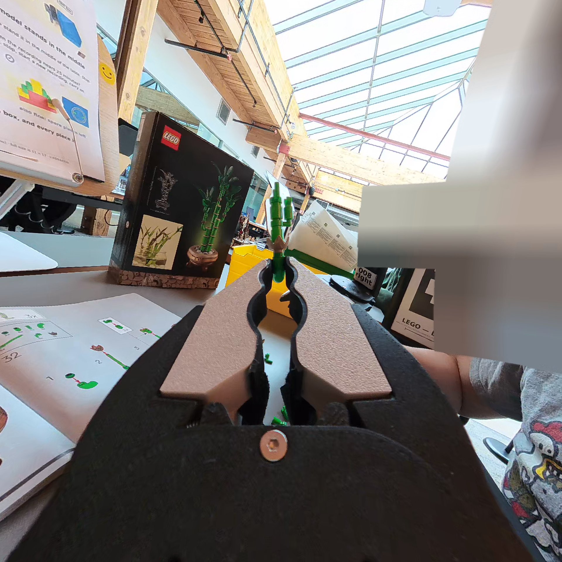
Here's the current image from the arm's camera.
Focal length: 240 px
Seen from the camera, the surface at (146,94) lies at a depth of 13.2 feet.
In the comparison between the surface at (302,49) and the surface at (30,425), the closer to the camera is the surface at (30,425).
Out of the surface at (378,27) and the thin green stalk at pixel (278,225), closest to the camera is the thin green stalk at pixel (278,225).
Relative to the camera, the surface at (21,171) sits at a depth of 0.9 feet.
From the lens, the surface at (132,314) is about 1.0 feet away.
